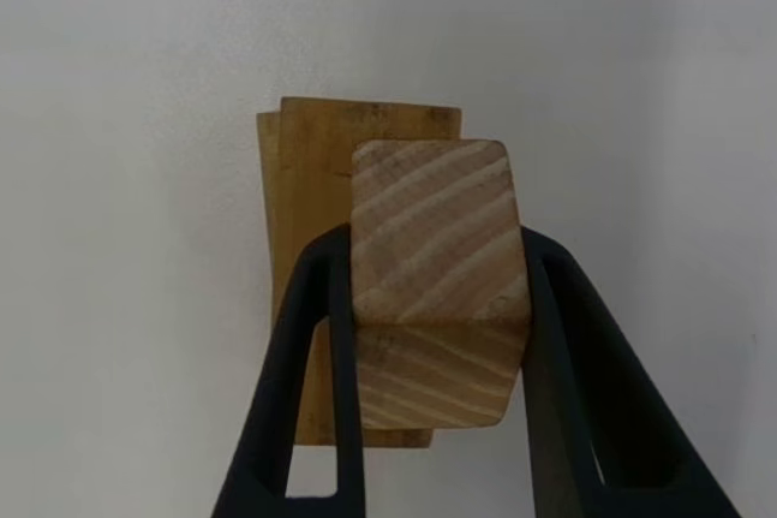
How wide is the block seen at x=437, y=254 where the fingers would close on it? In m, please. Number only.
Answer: 0.025
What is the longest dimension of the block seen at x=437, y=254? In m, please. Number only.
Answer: 0.045
